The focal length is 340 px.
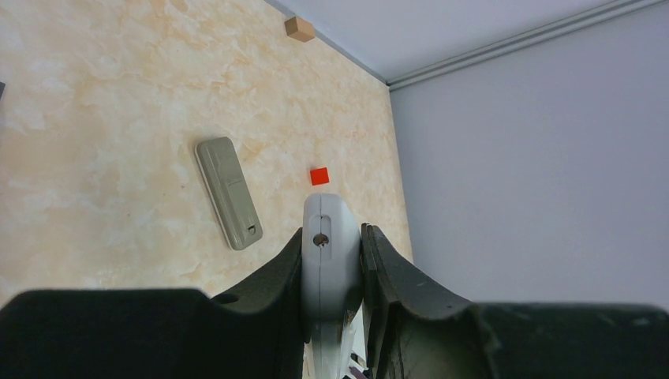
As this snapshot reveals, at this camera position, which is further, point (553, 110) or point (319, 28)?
point (553, 110)

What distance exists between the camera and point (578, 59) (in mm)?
766

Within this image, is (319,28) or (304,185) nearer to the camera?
(304,185)

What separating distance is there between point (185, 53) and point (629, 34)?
0.879 metres

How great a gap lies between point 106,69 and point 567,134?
0.870 meters

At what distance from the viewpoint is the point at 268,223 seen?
46.7 cm

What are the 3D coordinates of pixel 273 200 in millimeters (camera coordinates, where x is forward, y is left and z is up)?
(482, 94, -15)

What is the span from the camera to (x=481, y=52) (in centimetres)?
85.8

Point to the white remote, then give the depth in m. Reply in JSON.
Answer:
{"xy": [323, 214], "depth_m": 0.119}

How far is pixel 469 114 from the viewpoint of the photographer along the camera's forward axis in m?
0.888

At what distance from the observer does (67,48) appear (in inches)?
11.49

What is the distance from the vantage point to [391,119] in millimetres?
932

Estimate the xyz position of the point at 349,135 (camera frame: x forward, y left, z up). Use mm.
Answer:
(706, -18, 112)

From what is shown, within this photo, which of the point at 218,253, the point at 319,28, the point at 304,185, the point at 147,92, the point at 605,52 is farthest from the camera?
the point at 605,52

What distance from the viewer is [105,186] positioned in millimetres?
300

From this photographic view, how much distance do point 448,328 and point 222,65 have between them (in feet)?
1.530

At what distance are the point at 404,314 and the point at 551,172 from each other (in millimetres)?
870

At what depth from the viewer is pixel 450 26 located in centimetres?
74.0
